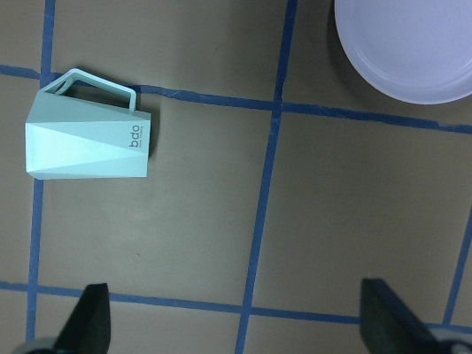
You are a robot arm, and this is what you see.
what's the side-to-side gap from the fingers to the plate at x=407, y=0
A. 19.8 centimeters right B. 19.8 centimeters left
A
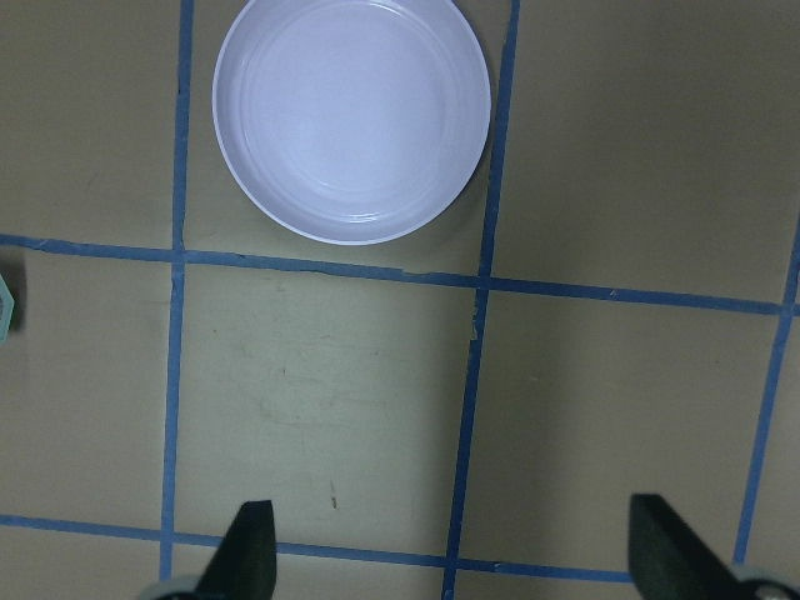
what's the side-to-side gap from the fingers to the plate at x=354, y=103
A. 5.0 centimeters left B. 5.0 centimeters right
A
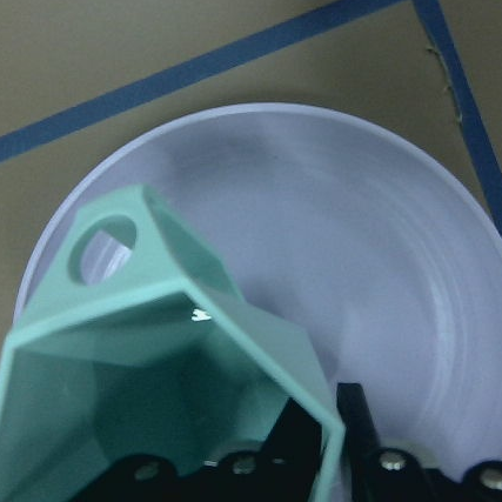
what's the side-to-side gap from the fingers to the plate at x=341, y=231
1.4 centimeters right
